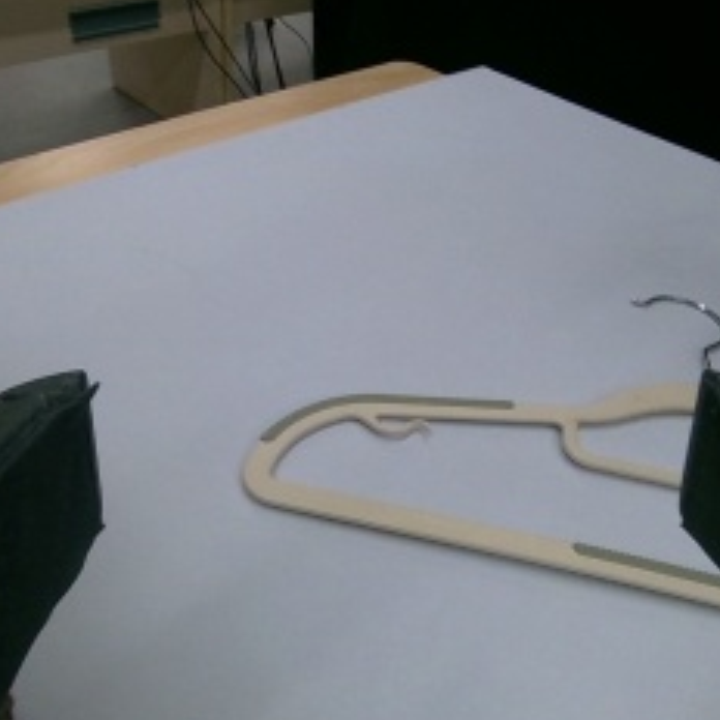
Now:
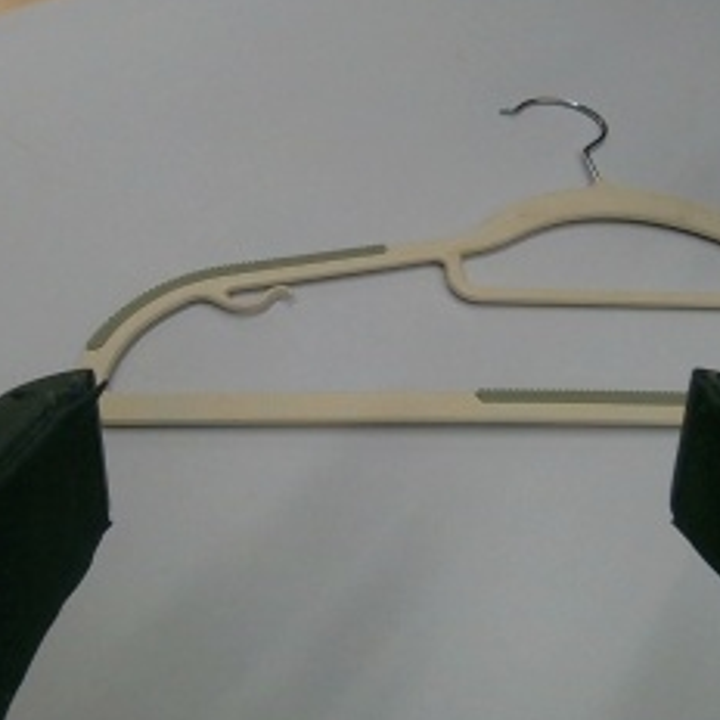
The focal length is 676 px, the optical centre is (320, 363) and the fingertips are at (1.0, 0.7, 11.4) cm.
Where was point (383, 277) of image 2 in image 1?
[508, 430]
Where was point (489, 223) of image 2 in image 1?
[606, 399]
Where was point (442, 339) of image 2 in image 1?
[552, 495]
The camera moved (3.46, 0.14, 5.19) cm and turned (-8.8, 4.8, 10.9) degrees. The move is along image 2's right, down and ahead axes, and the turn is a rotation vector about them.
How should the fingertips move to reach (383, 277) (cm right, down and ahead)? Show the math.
Same point in image 1: (508, 430)
Lens distortion: small
Corrected for the turn = (508, 430) rotated by (8.8, -4.8, -10.9) degrees = (448, 295)
Parallax in x = 448 - 383 = 65 px
Pixels from centre = 448 - 320 = 128 px
Depth = (focal length * move right - pixels from centre * move ahead) / parallax = (676 * 3.46 - 128 * 5.19) / 65 = (2338.96 - 664.32) / 65 = 1674.64 / 65 = 25.8 cm
Right of the camera = (x - centre x) * depth / focal length = (383 - 320) * 25.8 / 676 = 2.4 cm
Down from the camera = (y - centre y) * depth / focal length = (277 - 363) * 25.8 / 676 = -3.3 cm
Offset = (right, down, depth) - fingertips = (2.4, -3.3, 25.8) - (1.0, 0.7, 11.4) = (1.4, -4.0, 14.4) cm
Is that point where the fingertips would close? no
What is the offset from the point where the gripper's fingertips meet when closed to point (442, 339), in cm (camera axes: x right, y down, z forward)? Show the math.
Same point in image 1: (552, 495)
Lens distortion: small
Corrected for the turn = (552, 495) rotated by (8.8, -4.8, -10.9) degrees = (498, 349)
Parallax in x = 498 - 442 = 56 px
Pixels from centre = 498 - 320 = 178 px
Depth = (focal length * move right - pixels from centre * move ahead) / parallax = (676 * 3.46 - 178 * 5.19) / 56 = (2338.96 - 923.82) / 56 = 1415.14 / 56 = 25.3 cm
Right of the camera = (x - centre x) * depth / focal length = (442 - 320) * 25.3 / 676 = 4.6 cm
Down from the camera = (y - centre y) * depth / focal length = (339 - 363) * 25.3 / 676 = -0.9 cm
Offset = (right, down, depth) - fingertips = (4.6, -0.9, 25.3) - (1.0, 0.7, 11.4) = (3.6, -1.6, 13.9) cm
Is that point where the fingertips would close? no
